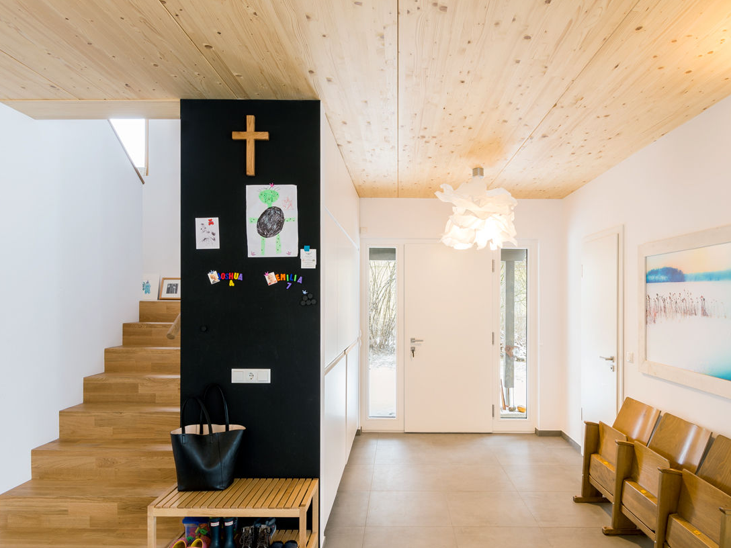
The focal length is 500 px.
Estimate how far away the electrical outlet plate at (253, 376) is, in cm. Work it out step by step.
Endpoints: (231, 375), (270, 375)
Actual size ≈ 21.0 cm
Apparent size = 270 − 231 = 39 px
Depth = focal length × actual size / apparent size = 500 × 21.0 / 39 = 269.2 cm
